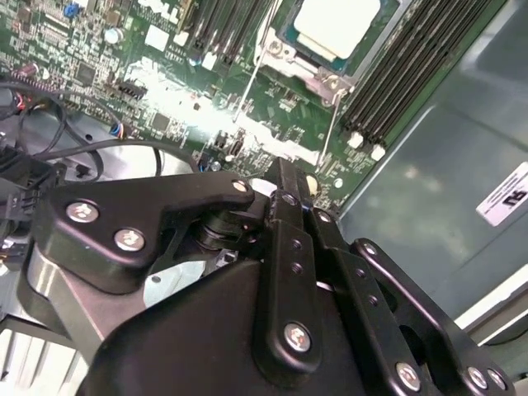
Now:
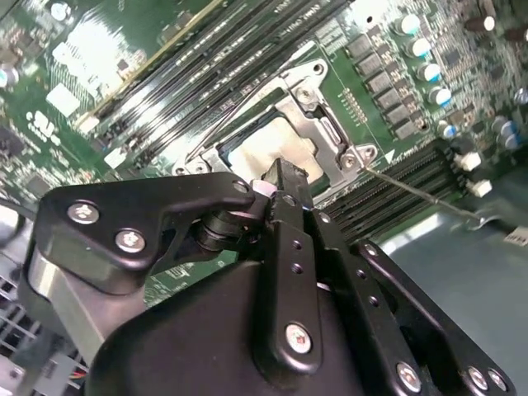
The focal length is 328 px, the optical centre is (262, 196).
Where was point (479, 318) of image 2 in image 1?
out of view
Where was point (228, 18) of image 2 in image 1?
out of view
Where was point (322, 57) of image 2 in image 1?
out of view
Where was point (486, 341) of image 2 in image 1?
out of view
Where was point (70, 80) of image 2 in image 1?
[156, 18]
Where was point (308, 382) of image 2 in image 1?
on the gripper
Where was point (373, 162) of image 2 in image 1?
out of view
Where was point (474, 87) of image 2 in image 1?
out of view
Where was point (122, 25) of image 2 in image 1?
out of view
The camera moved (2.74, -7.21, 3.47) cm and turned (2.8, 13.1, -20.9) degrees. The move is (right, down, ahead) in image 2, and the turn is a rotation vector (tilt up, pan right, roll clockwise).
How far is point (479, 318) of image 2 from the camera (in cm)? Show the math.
In image 1: out of view, so can't triangulate
Estimated depth ≈ 15.3 cm
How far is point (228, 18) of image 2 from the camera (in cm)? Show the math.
In image 1: out of view, so can't triangulate
Estimated depth ≈ 15.4 cm
